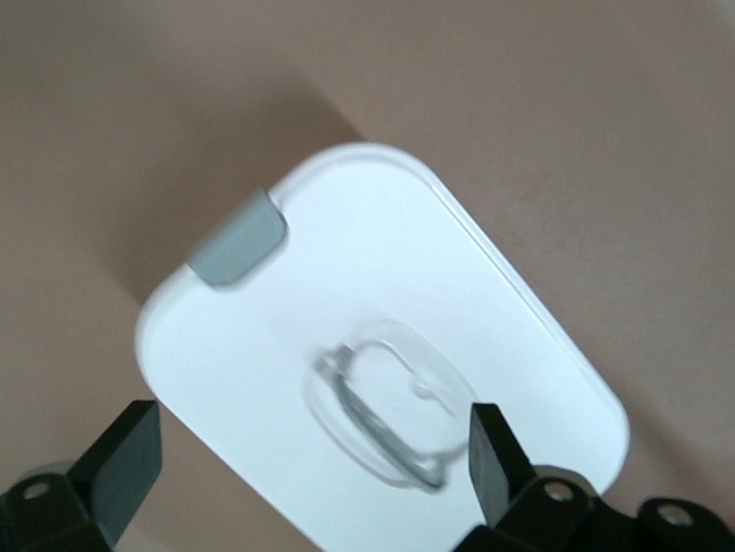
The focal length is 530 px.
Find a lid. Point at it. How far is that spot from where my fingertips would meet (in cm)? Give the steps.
Where the fingertips would meet: pixel (314, 430), depth: about 16.4 cm
Lid: pixel (326, 340), depth: about 34.1 cm
Ahead = object depth - fingertip depth = 34.1 - 16.4 = 17.7 cm
Right of the fingertips: about -0.3 cm
Down from the fingertips: about 0.8 cm
Total distance = sqrt(ahead^2 + right^2 + down^2) = sqrt(17.7^2 + (-0.3)^2 + 0.8^2) = 17.7 cm
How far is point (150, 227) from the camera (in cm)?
47.3
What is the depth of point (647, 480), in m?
0.566
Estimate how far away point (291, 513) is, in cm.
37.7
